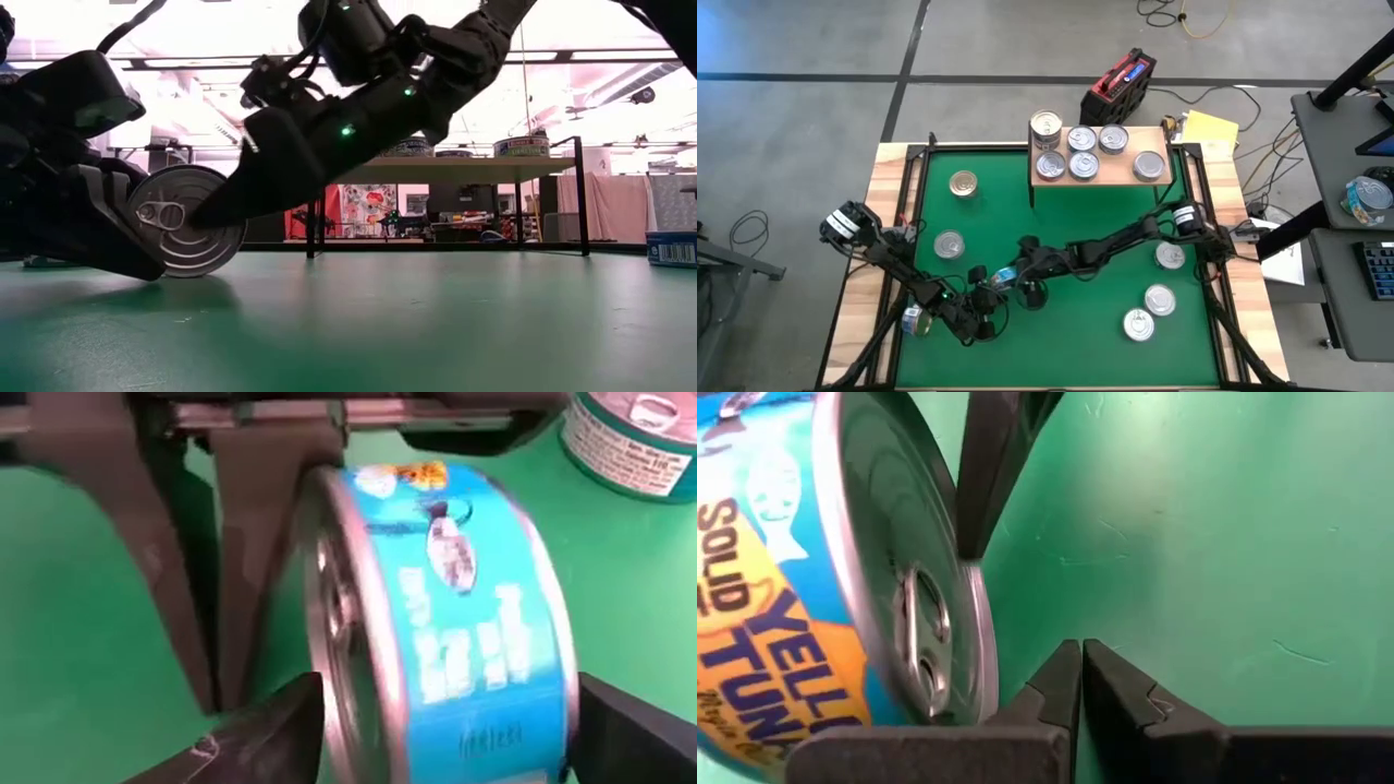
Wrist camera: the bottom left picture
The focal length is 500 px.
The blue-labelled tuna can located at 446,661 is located 35 millimetres from the end effector's fingertips.
